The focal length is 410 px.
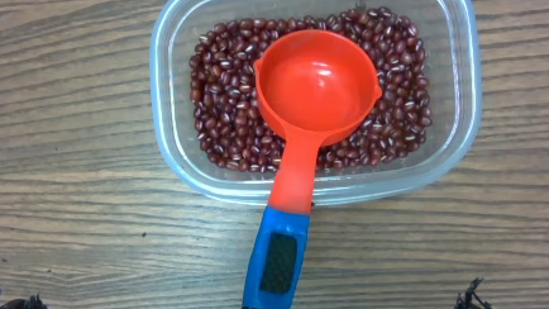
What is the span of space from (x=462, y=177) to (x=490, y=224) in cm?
3.4

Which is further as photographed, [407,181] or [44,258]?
[44,258]

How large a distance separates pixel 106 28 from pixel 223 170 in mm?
141

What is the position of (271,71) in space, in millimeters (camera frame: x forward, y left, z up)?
(231, 2, 46)

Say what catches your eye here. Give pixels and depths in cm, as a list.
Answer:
- orange scoop (315,82): 23.6 cm

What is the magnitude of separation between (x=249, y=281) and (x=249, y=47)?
0.438 ft

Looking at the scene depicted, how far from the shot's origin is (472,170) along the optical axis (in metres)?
0.269

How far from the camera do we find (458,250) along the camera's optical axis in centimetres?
26.8

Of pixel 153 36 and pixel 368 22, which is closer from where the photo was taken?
pixel 153 36

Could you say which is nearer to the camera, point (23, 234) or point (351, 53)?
point (351, 53)

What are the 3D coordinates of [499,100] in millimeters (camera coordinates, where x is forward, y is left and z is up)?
(270, -142, 34)

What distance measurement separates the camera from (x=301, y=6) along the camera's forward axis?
9.16 inches

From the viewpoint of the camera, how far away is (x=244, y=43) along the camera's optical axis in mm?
242

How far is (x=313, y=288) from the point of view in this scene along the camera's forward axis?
10.68 inches

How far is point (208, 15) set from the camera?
22.4 centimetres

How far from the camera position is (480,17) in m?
0.272

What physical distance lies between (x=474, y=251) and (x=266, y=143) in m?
0.151

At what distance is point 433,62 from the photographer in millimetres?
229
